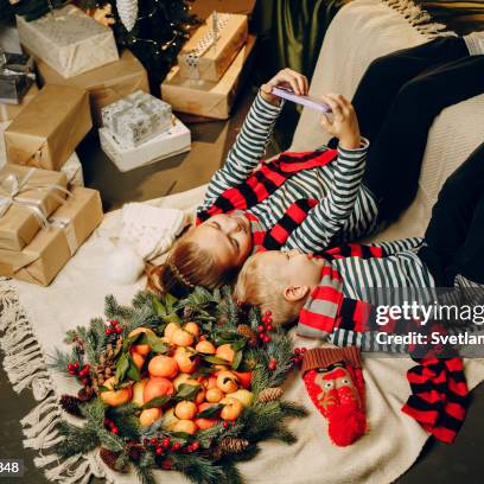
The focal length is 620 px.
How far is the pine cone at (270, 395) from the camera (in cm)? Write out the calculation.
Edge pixels: (256, 397), (283, 392)
Physical size ≈ 5.9 cm
Size in pixels = √((283 - 256)² + (397 - 392)²) = 27 px
Distance from the camera = focal length × physical size / size in pixels = 620 × 5.9 / 27 = 135.5 cm
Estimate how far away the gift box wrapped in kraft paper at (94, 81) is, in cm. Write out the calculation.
Edge pixels: (43, 82), (146, 71)
Physical size ≈ 35.6 cm
Size in pixels = √((146 - 43)² + (82 - 71)²) = 104 px
Distance from the camera = focal length × physical size / size in pixels = 620 × 35.6 / 104 = 212.2 cm
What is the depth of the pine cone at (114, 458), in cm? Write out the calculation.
Edge pixels: (99, 452), (126, 467)
Physical size ≈ 6.0 cm
Size in pixels = √((126 - 99)² + (467 - 452)²) = 31 px
Distance from the camera = focal length × physical size / size in pixels = 620 × 6.0 / 31 = 120.0 cm
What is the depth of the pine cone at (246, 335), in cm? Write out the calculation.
Edge pixels: (238, 325), (255, 346)
Physical size ≈ 6.3 cm
Size in pixels = √((255 - 238)² + (346 - 325)²) = 27 px
Distance from the camera = focal length × physical size / size in pixels = 620 × 6.3 / 27 = 144.7 cm
